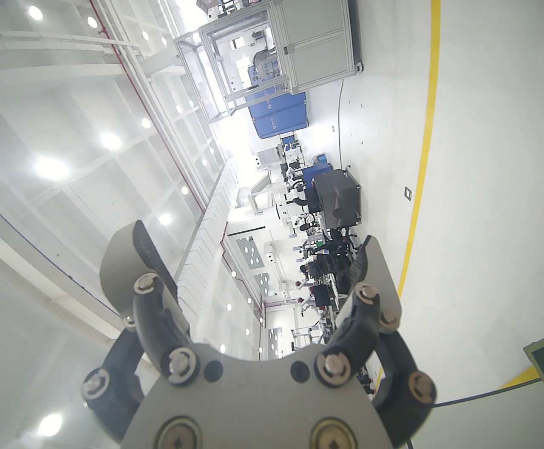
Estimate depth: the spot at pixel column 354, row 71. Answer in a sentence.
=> That's 6.3 feet.
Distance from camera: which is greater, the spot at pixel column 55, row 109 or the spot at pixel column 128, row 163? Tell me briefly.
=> Farther: the spot at pixel column 128, row 163
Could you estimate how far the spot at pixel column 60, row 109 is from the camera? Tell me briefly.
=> Roughly 10.0 feet.
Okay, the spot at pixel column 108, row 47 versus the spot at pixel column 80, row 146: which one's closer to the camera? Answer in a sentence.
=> The spot at pixel column 80, row 146 is closest.
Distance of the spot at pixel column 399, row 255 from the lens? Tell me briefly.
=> Roughly 7.0 feet from the viewpoint.
